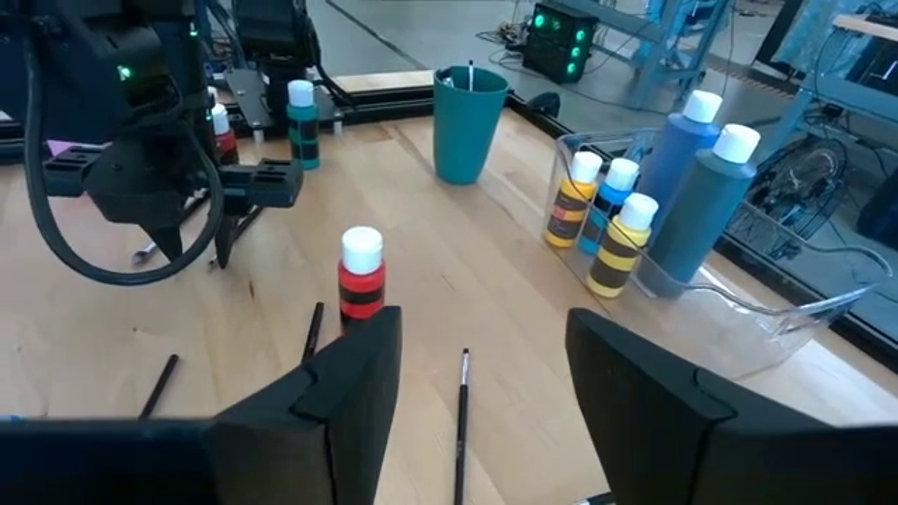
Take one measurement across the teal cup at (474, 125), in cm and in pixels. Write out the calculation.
True size ≈ 7.3 cm
Opposite edges: (434, 125), (497, 125)
Apparent size = 497 − 434 = 63 px
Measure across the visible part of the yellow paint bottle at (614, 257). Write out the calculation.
True size ≈ 10.1 cm
Opposite edges: (597, 293), (646, 196)
Apparent size = √((646 − 597)² + (293 − 196)²) = 109 px
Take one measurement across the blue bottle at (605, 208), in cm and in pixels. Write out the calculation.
True size ≈ 10.3 cm
Opposite edges: (586, 251), (629, 160)
Apparent size = √((629 − 586)² + (251 − 160)²) = 101 px
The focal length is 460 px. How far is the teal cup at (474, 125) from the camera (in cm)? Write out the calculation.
Distance = focal length × true size ÷ apparent size = 460 × 7.3 ÷ 63 = 53.3 cm
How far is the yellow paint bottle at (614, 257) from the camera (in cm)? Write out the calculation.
Distance = focal length × true size ÷ apparent size = 460 × 10.1 ÷ 109 = 42.6 cm
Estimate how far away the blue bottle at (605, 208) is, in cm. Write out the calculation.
Distance = focal length × true size ÷ apparent size = 460 × 10.3 ÷ 101 = 46.9 cm
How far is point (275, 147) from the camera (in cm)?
58.8
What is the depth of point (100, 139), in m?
0.251
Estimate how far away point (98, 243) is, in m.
0.415
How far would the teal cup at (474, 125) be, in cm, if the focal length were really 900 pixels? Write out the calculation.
Distance = focal length × true size ÷ apparent size = 900 × 7.3 ÷ 63 = 104.3 cm
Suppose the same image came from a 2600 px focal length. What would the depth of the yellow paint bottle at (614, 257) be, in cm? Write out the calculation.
Distance = focal length × true size ÷ apparent size = 2600 × 10.1 ÷ 109 = 240.9 cm
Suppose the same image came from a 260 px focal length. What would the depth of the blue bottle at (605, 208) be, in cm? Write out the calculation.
Distance = focal length × true size ÷ apparent size = 260 × 10.3 ÷ 101 = 26.5 cm
